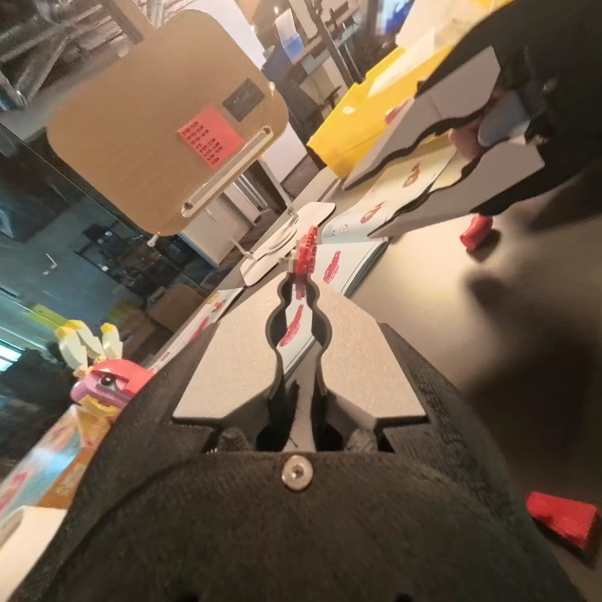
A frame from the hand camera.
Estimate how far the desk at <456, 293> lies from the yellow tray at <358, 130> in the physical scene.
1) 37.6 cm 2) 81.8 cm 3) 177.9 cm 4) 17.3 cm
1
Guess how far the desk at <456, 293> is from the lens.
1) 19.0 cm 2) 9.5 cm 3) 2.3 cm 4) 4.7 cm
1
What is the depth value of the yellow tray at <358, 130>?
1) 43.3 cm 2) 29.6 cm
1
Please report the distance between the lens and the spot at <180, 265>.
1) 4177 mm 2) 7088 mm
1
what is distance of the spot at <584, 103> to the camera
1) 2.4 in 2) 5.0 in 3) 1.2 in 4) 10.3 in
2
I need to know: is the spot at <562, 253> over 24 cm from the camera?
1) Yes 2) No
2
